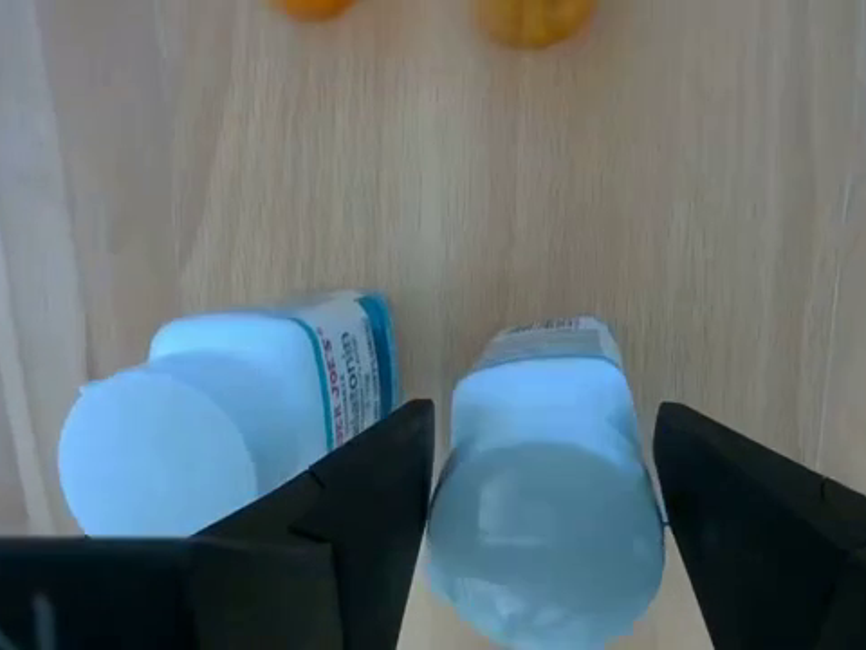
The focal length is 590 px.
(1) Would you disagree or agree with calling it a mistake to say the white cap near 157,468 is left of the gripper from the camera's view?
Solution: disagree
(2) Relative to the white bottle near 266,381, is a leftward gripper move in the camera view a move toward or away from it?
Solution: toward
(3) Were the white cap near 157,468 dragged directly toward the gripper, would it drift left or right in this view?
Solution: right
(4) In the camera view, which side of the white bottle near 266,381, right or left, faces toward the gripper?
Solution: right
